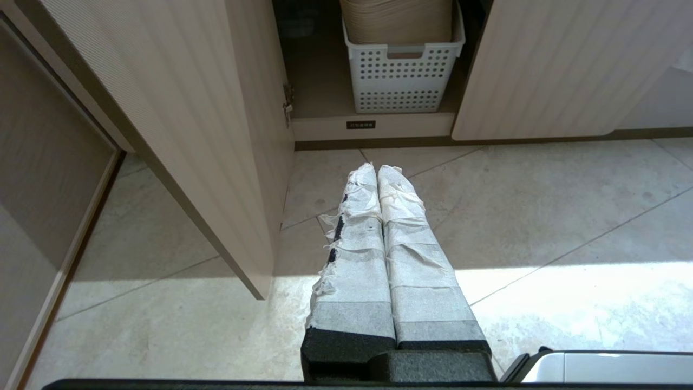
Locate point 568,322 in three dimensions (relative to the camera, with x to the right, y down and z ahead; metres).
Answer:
(0.441, 0.244, 0.700)

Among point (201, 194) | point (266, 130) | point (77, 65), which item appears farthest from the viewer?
point (266, 130)

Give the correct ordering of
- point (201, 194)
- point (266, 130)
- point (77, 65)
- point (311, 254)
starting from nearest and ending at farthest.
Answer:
point (77, 65) < point (201, 194) < point (266, 130) < point (311, 254)

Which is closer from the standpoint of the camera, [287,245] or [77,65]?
[77,65]

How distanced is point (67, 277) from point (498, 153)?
3.531 feet

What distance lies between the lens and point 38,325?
704 millimetres

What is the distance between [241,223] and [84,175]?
0.570 metres

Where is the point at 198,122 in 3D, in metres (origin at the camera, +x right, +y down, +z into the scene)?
(-0.156, -0.081, 0.368)

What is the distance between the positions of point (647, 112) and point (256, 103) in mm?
933

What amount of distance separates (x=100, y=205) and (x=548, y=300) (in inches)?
41.66

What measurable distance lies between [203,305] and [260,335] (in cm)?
14.1

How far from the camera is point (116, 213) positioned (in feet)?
2.842

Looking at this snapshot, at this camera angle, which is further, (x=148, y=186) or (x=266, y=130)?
(x=148, y=186)

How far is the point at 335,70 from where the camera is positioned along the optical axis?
100.9 centimetres

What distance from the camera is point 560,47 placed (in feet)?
2.244

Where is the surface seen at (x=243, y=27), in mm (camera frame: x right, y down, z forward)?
(-152, -251, 513)

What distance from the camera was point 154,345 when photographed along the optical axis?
0.696 metres

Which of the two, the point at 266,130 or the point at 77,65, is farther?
the point at 266,130

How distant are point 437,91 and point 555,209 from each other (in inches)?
15.82

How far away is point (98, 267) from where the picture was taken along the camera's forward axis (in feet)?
2.585

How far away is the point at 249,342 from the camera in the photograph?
2.277 ft

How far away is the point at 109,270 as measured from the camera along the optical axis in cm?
78.4

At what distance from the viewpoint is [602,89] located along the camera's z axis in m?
0.775
